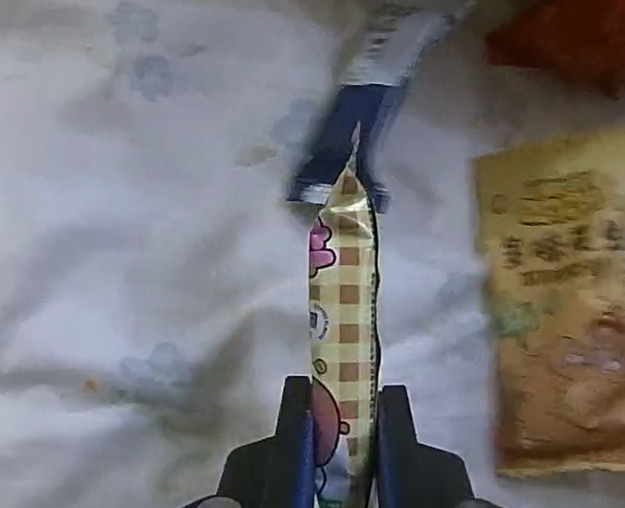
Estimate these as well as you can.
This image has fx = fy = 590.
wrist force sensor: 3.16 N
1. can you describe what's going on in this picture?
a black gripper is holding a narrow checked packet above a pale, rumpled cloth with a faint floral print. a blue and white packet lies just beyond it, and a yellow-brown packet sits off to the right. part of something reddish-orange shows in the top right corner.
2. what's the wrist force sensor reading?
3.16 N
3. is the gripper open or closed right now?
closed around a packet
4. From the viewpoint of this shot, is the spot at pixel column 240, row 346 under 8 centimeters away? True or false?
false
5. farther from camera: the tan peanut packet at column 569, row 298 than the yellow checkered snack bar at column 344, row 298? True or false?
true
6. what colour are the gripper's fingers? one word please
black
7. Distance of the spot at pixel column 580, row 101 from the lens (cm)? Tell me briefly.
20.6 centimeters from the camera.
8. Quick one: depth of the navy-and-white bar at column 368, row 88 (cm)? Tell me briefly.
I'd estimate 16.8 centimeters.
